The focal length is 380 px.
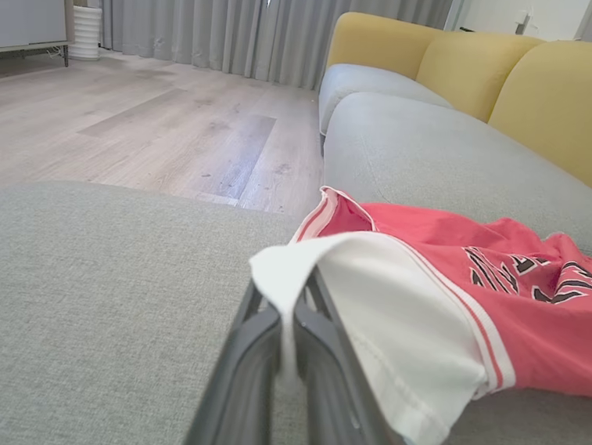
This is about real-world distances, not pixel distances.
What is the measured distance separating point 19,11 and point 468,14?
9.433 ft

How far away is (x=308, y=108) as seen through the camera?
2.74m

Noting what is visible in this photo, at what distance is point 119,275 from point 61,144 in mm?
1374

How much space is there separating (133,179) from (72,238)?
1.02 meters

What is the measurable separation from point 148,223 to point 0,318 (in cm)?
14.1

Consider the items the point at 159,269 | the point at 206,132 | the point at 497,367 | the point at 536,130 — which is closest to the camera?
the point at 497,367

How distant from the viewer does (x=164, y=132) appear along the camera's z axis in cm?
170.2

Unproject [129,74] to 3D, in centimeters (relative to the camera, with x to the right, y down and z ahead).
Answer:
(-117.2, -104.4, 265.6)

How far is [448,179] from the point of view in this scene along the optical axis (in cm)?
65.9

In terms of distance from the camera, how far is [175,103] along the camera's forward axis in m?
2.20

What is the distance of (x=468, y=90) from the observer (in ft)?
5.69

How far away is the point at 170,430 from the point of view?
166 mm

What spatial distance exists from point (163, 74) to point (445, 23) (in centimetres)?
236.5

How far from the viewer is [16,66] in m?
2.28

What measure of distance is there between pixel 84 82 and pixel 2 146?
1.14m

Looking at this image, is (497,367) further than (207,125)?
No

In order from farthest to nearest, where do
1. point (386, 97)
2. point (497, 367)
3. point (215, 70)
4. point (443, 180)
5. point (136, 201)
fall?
point (215, 70) → point (386, 97) → point (443, 180) → point (136, 201) → point (497, 367)

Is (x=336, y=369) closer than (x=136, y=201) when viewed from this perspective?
Yes

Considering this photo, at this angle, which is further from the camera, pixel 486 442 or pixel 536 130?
pixel 536 130

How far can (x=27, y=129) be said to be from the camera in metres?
1.42

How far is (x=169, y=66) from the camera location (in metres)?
3.19

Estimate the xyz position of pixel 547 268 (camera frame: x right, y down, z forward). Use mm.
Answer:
(204, 37, 313)

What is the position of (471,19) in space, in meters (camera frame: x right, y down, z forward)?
(1.232, -1.428, 2.726)
